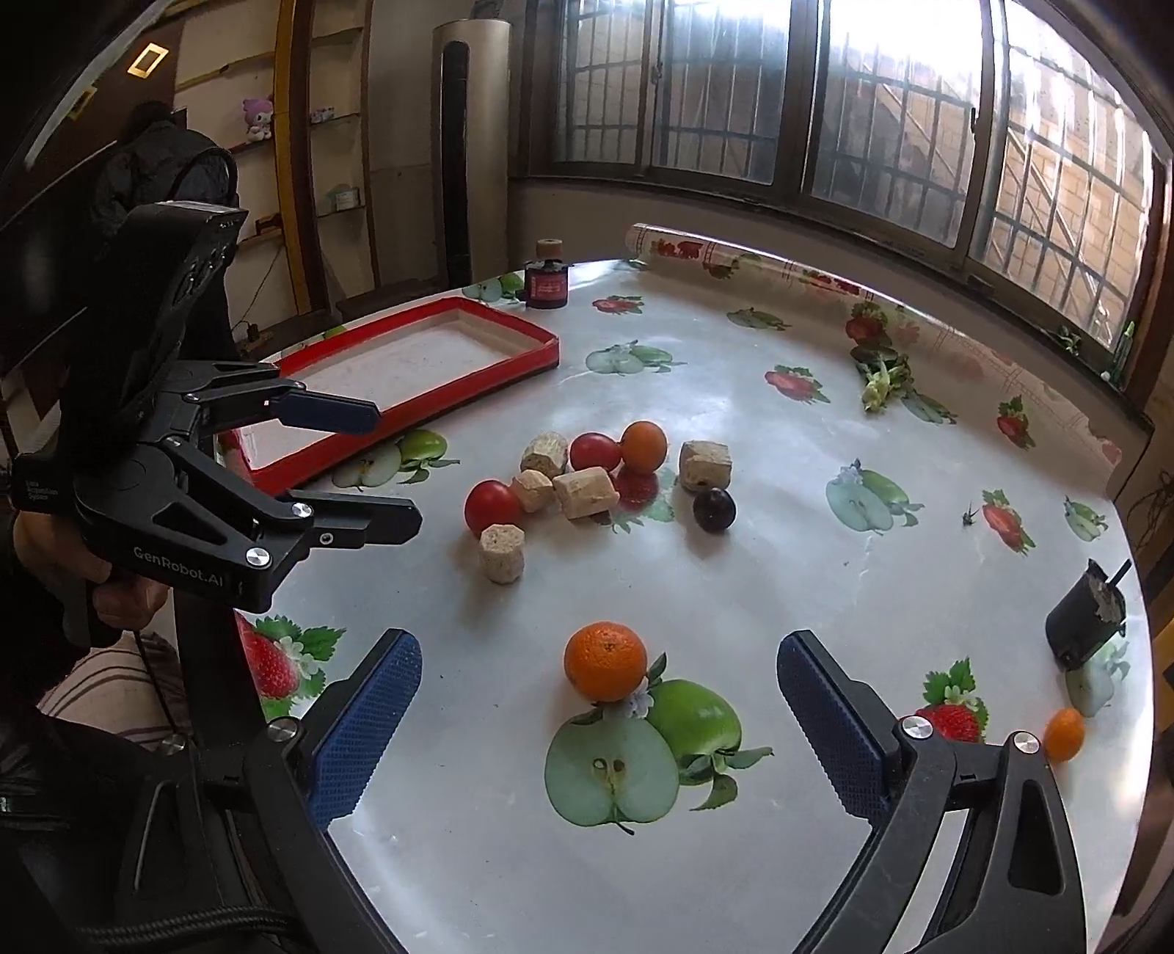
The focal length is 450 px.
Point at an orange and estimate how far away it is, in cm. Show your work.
Position in the image: (605, 660)
Edges: (577, 689), (633, 632)
Span in the image = sqrt((633 - 577)^2 + (689 - 632)^2) = 80 px
Physical span ≈ 3.5 cm
Depth = focal length * physical span / span in the image = 450 * 3.5 / 80 = 19.7 cm
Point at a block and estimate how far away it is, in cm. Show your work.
Position in the image: (703, 459)
Edges: (679, 466), (731, 466)
Span in the image = 731 - 679 = 52 px
Physical span ≈ 3.3 cm
Depth = focal length * physical span / span in the image = 450 * 3.3 / 52 = 28.6 cm
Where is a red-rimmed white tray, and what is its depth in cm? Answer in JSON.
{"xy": [422, 362], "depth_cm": 42.3}
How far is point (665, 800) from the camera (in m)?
0.161
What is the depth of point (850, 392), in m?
0.436
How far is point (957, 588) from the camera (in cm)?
24.4
